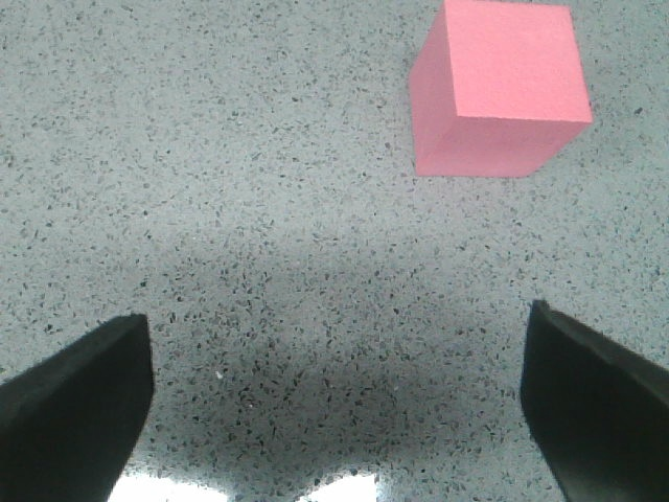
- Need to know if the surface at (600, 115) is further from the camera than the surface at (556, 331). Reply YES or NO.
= YES
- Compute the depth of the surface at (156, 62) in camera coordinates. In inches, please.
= 10.3
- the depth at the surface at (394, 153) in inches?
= 10.3
